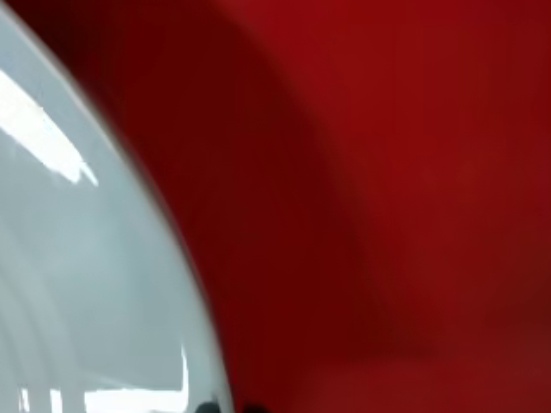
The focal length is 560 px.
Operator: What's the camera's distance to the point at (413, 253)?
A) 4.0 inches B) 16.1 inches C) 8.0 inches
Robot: A
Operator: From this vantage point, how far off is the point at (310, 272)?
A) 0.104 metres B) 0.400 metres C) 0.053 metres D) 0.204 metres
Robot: A
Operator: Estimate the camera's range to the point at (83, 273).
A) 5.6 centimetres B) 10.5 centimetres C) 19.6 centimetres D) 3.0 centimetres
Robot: B
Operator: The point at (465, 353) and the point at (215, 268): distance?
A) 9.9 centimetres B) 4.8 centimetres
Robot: B
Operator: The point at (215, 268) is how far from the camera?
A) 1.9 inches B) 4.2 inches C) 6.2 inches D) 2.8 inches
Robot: B
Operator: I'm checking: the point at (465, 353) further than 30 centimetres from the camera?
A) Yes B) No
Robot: B
